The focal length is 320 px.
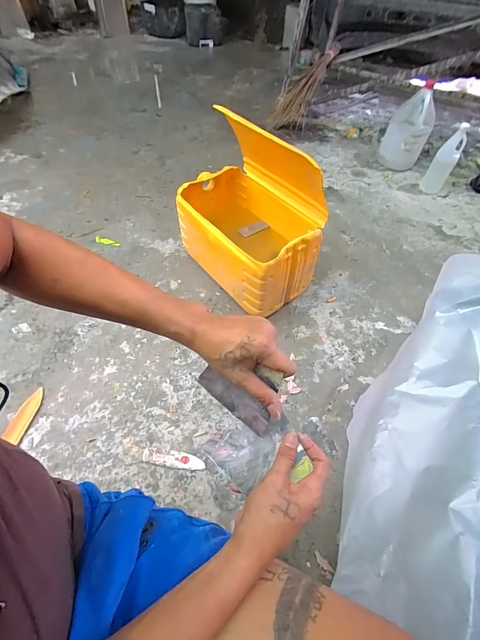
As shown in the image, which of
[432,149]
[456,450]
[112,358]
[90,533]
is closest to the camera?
[90,533]

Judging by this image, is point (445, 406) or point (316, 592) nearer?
point (316, 592)

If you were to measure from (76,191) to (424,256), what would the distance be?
1.334 meters

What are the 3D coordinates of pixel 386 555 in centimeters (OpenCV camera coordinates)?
(21.1, 34.0, 45.6)

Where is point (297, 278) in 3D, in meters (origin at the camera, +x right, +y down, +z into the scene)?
(0.159, -0.115, 0.877)

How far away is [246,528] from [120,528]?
0.126 metres

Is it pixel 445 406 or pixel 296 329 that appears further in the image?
pixel 296 329

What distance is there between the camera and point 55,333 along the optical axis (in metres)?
0.877

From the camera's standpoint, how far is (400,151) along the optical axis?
137.8cm

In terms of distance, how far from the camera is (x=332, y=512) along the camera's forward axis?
646mm

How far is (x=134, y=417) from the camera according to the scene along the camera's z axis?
0.749 m

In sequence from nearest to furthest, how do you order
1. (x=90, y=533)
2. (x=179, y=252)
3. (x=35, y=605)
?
(x=35, y=605) → (x=90, y=533) → (x=179, y=252)

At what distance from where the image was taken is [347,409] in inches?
30.62

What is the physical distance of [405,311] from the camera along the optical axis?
958mm

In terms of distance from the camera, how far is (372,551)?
1.541 ft

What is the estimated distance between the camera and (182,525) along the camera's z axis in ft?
1.180

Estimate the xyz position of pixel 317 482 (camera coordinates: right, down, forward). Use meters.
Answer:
(0.085, 0.178, 0.348)

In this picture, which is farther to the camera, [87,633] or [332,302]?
[332,302]

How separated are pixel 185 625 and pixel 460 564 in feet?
1.179

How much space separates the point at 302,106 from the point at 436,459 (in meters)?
1.663

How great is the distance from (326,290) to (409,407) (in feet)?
1.677

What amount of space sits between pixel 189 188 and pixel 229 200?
0.163m

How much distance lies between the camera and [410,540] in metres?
0.449
